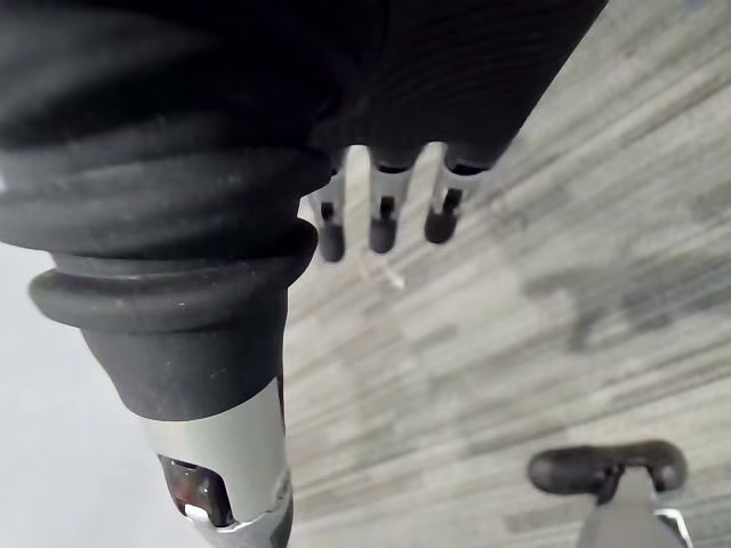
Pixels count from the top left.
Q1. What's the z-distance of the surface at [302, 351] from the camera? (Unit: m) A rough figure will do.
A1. about 0.74 metres

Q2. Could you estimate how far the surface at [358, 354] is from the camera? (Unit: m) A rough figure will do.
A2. about 0.66 metres

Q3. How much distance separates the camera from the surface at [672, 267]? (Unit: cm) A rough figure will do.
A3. about 43 centimetres

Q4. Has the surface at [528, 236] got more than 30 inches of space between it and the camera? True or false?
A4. false

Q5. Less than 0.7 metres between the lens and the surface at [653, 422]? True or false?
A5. true

